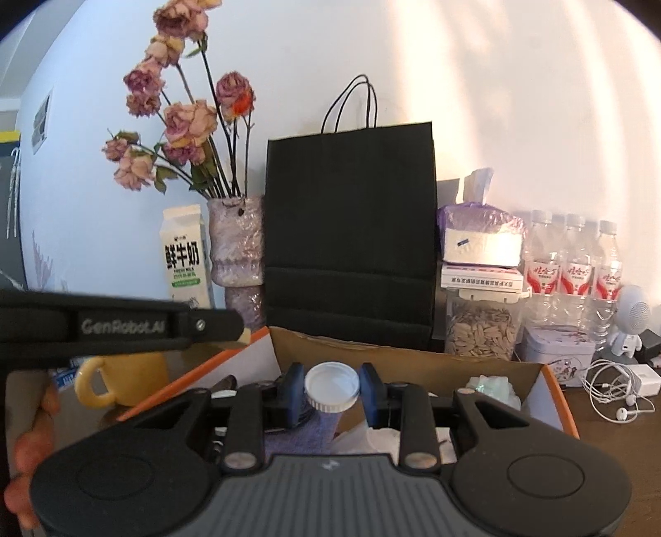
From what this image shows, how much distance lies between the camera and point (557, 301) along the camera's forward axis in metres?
0.374

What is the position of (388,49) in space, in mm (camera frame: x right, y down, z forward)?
(99, -432, 397)

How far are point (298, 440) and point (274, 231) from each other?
318 mm

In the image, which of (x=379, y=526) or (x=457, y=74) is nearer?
(x=379, y=526)

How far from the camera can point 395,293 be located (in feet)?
1.313

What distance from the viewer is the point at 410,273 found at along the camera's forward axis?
0.384 meters

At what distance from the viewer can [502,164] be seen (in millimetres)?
395

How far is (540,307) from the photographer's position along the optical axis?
386 millimetres

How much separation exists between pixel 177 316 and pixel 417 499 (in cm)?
9.7

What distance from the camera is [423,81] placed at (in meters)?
0.399

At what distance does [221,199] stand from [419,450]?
1.556 feet

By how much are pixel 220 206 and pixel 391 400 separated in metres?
0.446

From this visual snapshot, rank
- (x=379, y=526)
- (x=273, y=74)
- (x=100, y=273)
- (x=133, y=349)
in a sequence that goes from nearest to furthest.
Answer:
1. (x=379, y=526)
2. (x=133, y=349)
3. (x=273, y=74)
4. (x=100, y=273)

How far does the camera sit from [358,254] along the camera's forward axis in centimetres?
40.9

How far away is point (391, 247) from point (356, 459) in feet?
1.150

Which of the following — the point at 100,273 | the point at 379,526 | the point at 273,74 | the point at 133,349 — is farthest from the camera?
the point at 100,273

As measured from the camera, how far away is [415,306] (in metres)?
0.393

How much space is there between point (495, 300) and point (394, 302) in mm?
134

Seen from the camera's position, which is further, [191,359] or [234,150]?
[191,359]

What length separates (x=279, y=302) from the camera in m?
0.481

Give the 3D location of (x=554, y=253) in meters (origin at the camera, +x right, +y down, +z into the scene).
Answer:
(0.340, -0.067, 0.377)

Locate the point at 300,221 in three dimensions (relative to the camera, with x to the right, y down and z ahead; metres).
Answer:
(-0.046, -0.110, 0.432)
